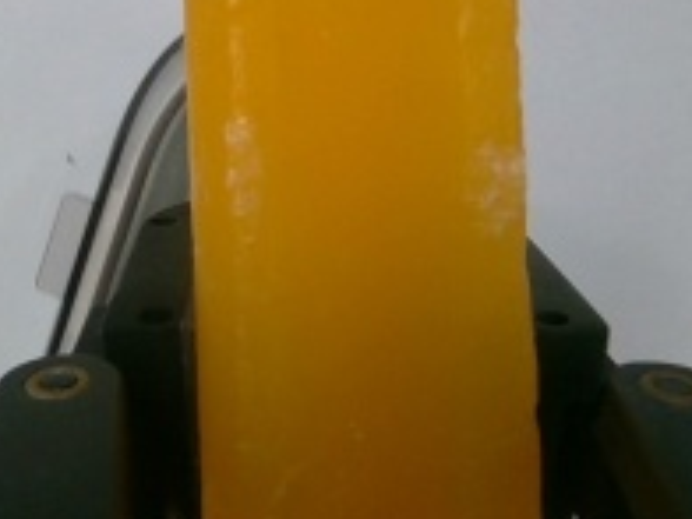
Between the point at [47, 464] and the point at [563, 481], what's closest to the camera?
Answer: The point at [47, 464]
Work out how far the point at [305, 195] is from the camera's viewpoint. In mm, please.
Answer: About 75 mm
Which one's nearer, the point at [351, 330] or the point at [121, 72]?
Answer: The point at [351, 330]
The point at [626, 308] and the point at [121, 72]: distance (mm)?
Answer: About 156 mm
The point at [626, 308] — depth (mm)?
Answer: About 214 mm
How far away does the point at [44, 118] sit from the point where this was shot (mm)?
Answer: About 216 mm
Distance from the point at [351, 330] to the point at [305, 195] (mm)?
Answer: About 14 mm
